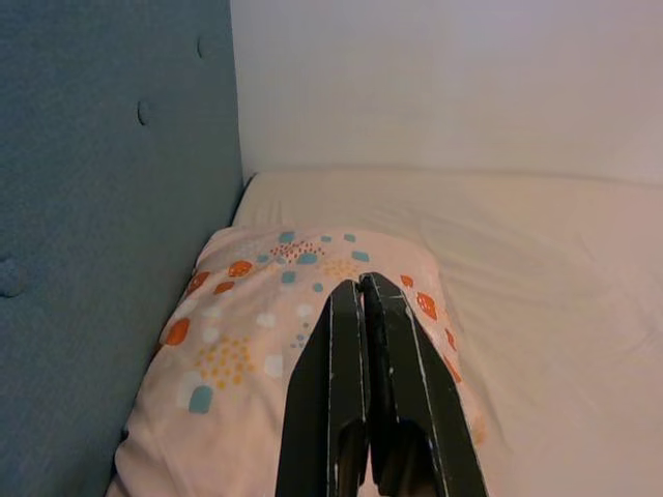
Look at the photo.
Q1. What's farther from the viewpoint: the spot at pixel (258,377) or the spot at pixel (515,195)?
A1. the spot at pixel (515,195)

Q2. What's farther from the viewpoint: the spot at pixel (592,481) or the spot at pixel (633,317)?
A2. the spot at pixel (633,317)

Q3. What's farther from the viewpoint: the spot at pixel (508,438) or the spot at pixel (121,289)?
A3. the spot at pixel (508,438)

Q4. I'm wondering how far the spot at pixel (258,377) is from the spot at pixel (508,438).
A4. 0.317 m

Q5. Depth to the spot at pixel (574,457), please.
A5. 0.480 m

